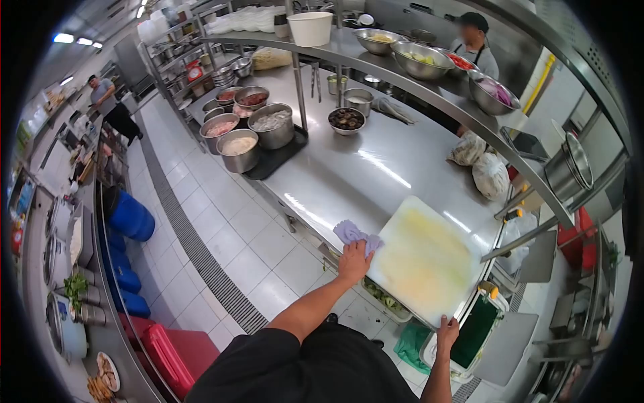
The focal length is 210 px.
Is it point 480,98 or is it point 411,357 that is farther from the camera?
point 411,357

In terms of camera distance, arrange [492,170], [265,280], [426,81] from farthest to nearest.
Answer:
[265,280] > [492,170] > [426,81]

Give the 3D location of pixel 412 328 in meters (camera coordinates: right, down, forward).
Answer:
(0.426, 0.571, 0.799)

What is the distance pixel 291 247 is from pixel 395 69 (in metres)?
1.418

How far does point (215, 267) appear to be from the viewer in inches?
59.37

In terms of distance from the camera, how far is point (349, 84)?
41.24 inches

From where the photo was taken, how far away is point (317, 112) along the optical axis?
3.347 feet

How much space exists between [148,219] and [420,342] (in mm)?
2364

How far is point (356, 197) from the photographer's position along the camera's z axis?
31.77 inches

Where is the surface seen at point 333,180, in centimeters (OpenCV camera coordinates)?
(4.3, -11.3, 84.4)

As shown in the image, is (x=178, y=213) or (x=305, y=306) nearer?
(x=305, y=306)

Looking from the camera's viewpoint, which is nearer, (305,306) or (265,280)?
(305,306)

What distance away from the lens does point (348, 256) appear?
2.013ft

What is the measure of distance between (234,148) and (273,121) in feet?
0.698

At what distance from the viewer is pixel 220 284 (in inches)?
56.25

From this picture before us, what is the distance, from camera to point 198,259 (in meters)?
1.522

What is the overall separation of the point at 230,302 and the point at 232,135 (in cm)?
121.8

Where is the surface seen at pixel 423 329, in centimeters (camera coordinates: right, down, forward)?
(45.4, 54.9, 74.0)

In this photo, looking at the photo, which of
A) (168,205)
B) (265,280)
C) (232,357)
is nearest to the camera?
(232,357)

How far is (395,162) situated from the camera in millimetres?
952

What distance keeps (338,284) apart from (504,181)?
905mm

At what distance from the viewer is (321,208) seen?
30.35 inches

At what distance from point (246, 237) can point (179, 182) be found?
1.204 meters
